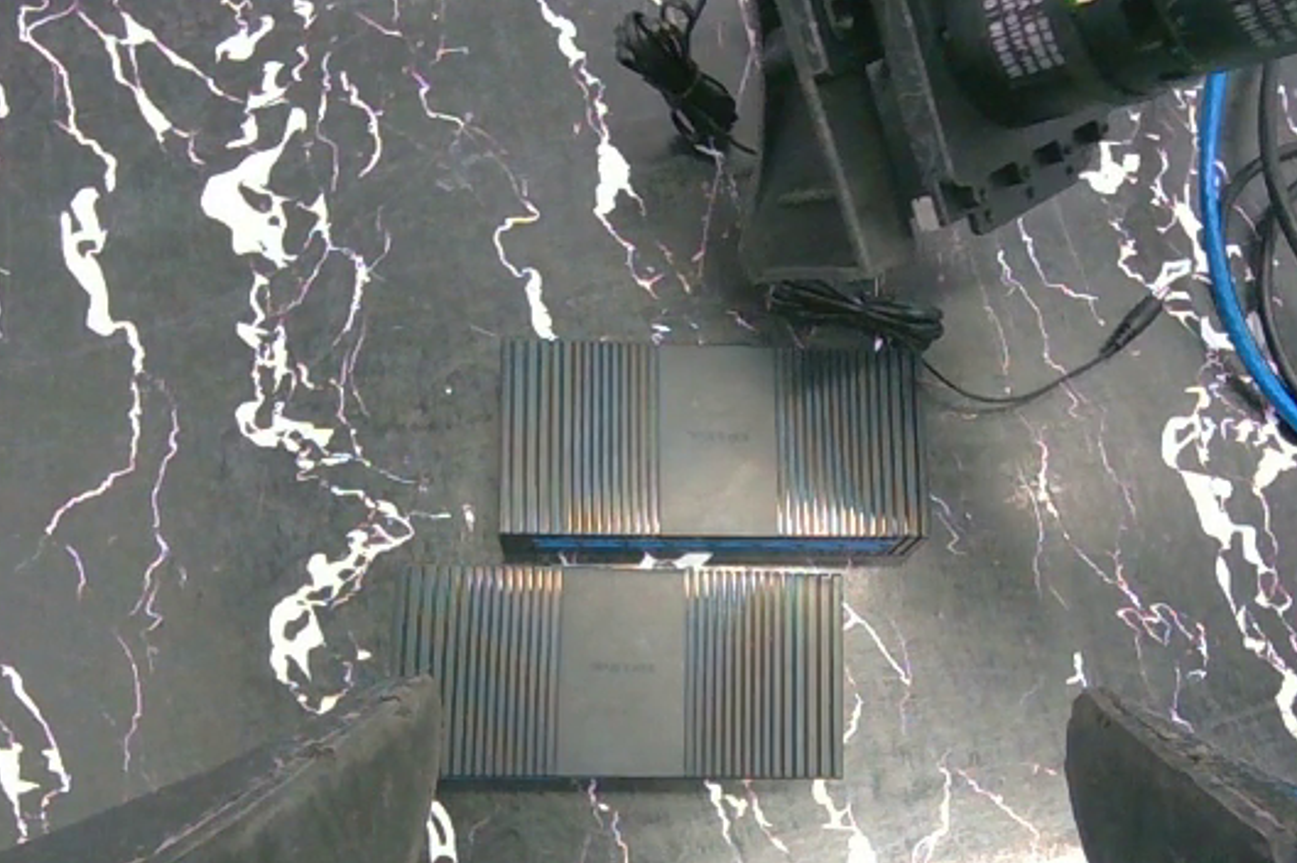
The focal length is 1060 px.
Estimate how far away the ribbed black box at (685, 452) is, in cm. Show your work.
Physical size ≈ 13.4 cm
Endpoints: (504, 449), (919, 456)
Size in pixels = √((919 - 504)² + (456 - 449)²) = 415 px
Depth = focal length × physical size / size in pixels = 1060 × 13.4 / 415 = 34.2 cm
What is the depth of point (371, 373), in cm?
35.8
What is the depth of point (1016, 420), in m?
0.388
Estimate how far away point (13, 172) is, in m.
0.352
